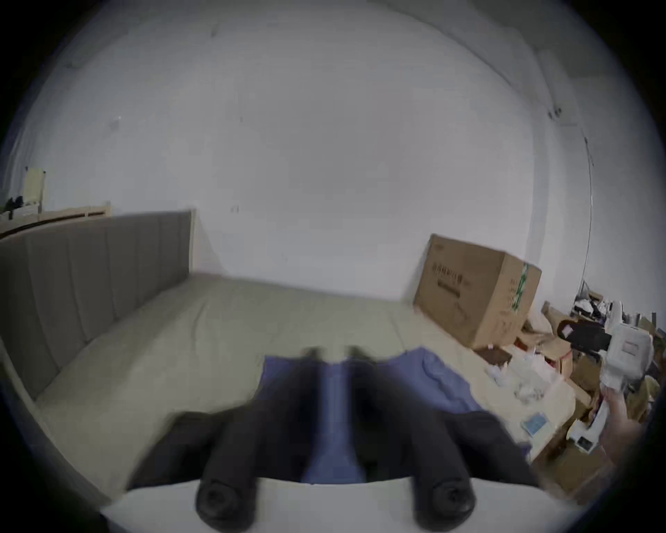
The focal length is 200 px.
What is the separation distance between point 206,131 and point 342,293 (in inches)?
52.60

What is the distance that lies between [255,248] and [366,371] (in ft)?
3.627

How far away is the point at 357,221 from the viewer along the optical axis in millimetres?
1139

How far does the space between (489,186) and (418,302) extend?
1.166m

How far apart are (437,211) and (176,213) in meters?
1.559

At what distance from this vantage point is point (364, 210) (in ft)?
3.703

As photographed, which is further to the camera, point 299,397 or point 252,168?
point 252,168

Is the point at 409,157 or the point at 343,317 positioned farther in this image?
the point at 409,157

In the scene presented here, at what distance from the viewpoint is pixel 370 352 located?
2.163ft

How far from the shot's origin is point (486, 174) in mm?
1191

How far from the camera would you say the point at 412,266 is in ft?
4.181

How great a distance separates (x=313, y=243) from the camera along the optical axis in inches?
44.30

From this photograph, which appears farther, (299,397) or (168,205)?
(168,205)

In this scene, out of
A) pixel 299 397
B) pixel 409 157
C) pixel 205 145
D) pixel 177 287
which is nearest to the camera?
pixel 299 397

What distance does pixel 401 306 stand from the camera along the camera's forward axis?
1.231 meters

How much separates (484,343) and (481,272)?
365mm

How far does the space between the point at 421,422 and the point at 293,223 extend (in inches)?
43.38

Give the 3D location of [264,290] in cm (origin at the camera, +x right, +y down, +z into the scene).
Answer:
(-36.4, 12.5, 100.4)

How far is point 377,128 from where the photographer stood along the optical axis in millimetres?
1005

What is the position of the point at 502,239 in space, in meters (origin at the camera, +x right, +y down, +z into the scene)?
(1.576, -0.259, 1.380)

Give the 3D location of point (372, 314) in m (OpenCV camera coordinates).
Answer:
(0.207, 0.248, 1.003)

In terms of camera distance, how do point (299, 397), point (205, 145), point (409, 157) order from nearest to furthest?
point (299, 397), point (205, 145), point (409, 157)

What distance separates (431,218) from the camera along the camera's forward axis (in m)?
1.213
